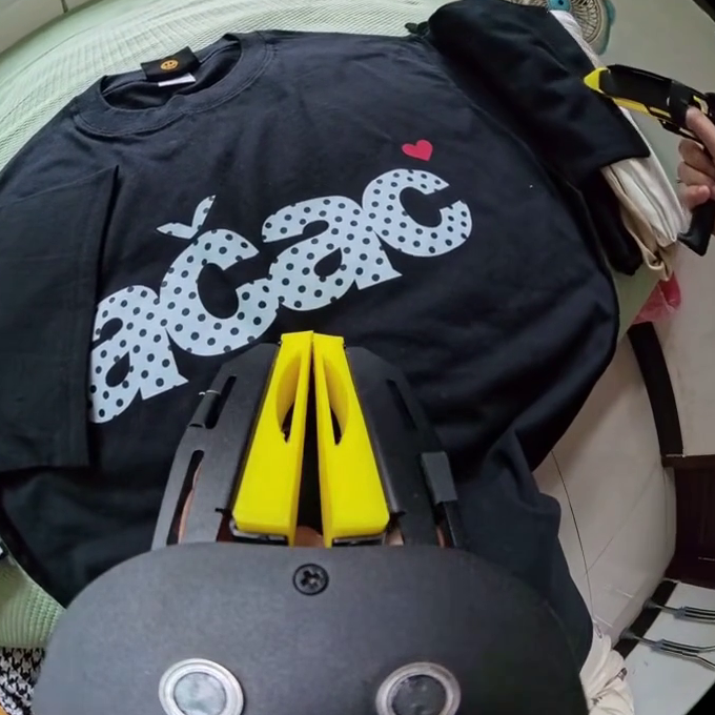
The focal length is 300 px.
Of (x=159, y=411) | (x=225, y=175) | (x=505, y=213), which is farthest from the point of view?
(x=505, y=213)

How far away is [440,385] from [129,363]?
18.2 centimetres

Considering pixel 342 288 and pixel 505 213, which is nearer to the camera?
pixel 342 288

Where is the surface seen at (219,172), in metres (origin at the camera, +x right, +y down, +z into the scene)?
(-0.092, -0.128, 0.166)

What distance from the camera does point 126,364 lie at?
13.7 centimetres

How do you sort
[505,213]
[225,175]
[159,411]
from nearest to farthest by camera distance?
[159,411], [225,175], [505,213]

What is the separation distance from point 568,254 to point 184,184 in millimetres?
306

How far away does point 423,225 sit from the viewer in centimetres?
18.7

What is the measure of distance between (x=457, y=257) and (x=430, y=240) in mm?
21

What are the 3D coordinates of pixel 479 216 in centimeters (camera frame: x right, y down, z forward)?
(9.4, -10.4, 19.9)

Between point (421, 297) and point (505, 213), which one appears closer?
point (421, 297)

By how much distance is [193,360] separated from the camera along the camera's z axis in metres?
0.146

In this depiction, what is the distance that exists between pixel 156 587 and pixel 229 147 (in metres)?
0.245

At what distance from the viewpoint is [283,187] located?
17.4 cm

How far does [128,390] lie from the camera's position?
5.31 inches

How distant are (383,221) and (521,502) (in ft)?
0.653

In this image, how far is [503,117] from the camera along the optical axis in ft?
0.736

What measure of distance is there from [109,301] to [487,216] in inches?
10.62

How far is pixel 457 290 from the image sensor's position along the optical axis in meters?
0.182

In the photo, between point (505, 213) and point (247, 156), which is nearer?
point (247, 156)

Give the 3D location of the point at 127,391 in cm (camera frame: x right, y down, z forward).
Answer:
(-13.0, 2.0, 13.5)

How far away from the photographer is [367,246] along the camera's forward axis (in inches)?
6.95

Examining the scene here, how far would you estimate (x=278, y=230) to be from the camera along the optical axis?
16.8cm
